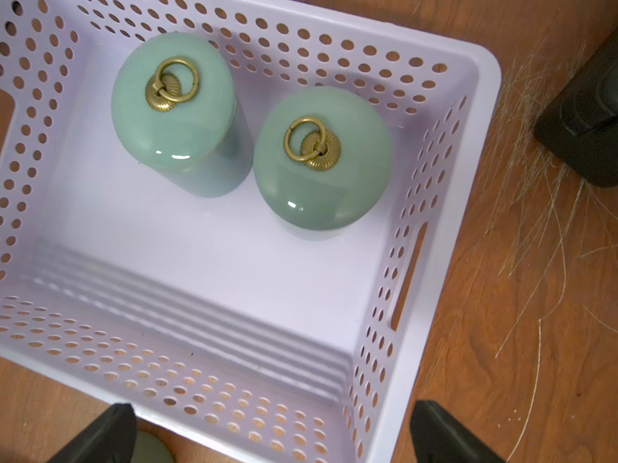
Operator: If the image centre were the origin and the x-axis pointed right, would the holey purple plastic basket at x=490, y=80's x value be negative or positive?
Robot: Positive.
Operator: If you stood in front of the camera, facing it, which way, right or left, would you turn your head to look straight at the holey purple plastic basket at x=490, y=80?
Robot: Left.
